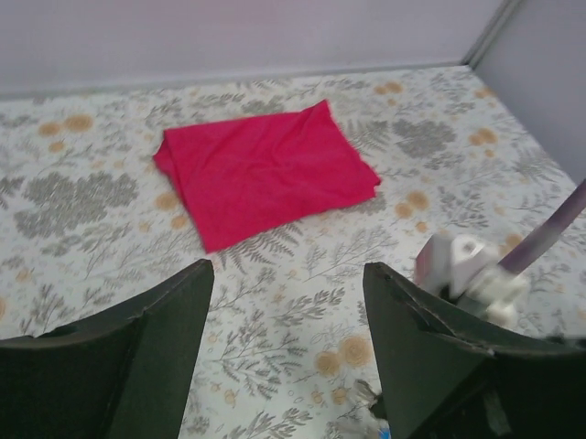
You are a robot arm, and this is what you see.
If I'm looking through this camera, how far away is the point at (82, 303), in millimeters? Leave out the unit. 412
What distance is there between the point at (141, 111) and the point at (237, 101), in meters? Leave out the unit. 0.165
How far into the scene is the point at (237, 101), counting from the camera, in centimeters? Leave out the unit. 64.5
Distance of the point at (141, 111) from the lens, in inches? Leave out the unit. 23.1
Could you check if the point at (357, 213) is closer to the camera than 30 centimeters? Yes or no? no
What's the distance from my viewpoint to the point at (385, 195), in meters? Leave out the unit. 0.596
